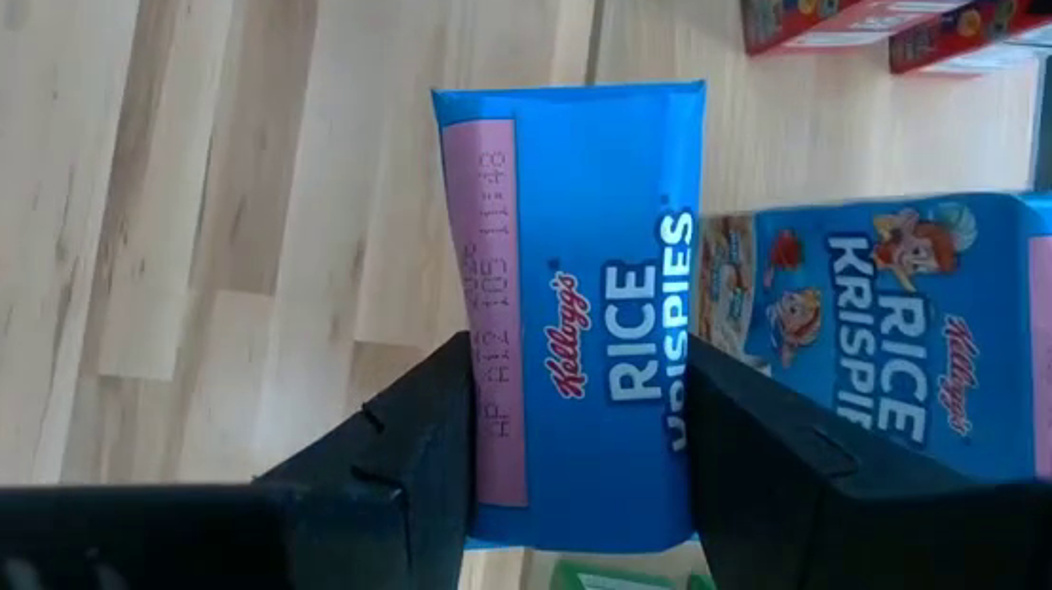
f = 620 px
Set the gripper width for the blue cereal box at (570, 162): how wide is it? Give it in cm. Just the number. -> 3.2
